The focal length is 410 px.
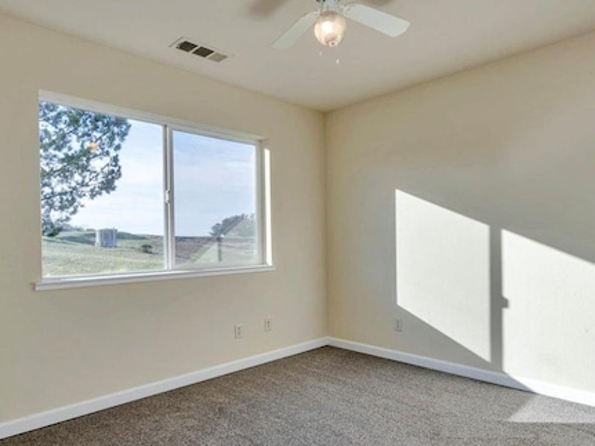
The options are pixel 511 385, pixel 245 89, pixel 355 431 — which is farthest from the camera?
pixel 245 89

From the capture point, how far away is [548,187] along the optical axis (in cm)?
293

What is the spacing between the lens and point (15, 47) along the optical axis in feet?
8.64

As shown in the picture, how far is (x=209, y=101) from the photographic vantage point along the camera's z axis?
3.58 m

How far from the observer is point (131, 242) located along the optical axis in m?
3.16

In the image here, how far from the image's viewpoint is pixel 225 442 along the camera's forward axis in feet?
7.66

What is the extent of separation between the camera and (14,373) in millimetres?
2516

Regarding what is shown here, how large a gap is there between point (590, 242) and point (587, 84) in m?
1.06

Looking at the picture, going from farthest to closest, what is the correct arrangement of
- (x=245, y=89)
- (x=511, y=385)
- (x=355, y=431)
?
1. (x=245, y=89)
2. (x=511, y=385)
3. (x=355, y=431)

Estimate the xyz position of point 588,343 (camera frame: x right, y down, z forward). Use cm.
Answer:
(199, 82, 273)

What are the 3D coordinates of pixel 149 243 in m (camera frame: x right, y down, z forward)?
(-1.15, 0.17, 3.27)

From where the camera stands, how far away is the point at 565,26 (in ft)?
8.86

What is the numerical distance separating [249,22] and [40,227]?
1.84 meters

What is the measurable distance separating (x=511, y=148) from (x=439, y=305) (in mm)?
1399

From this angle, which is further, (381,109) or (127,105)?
(381,109)

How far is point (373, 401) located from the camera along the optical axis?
2.87 m

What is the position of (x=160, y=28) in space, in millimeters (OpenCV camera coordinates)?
(-869, -1238, 2739)

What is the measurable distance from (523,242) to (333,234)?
75.4 inches

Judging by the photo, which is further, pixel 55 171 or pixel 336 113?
pixel 336 113

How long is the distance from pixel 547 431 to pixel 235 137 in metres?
3.23

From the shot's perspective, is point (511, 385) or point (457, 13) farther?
point (511, 385)

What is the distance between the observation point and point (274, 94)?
3.98m

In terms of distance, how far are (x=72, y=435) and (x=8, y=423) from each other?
38 centimetres
